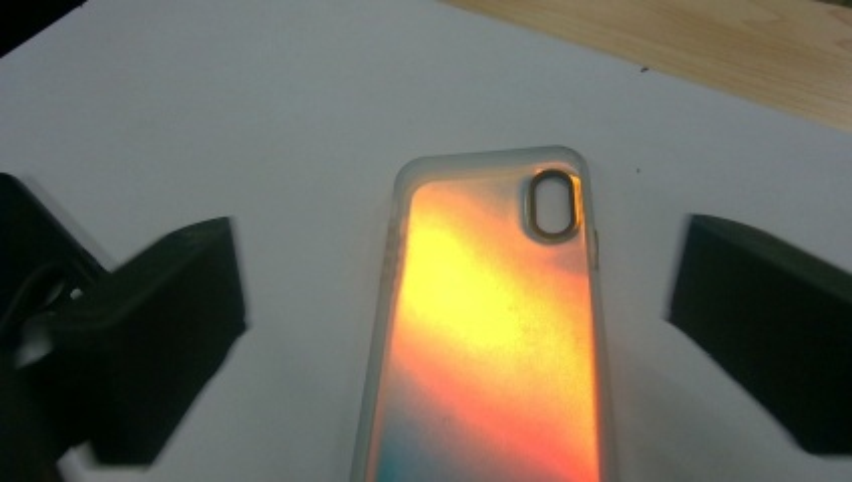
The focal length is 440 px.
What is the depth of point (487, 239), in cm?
16.7
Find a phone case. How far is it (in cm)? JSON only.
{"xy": [483, 408], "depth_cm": 13.7}
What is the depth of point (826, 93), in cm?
19.1
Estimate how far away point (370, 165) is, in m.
0.198
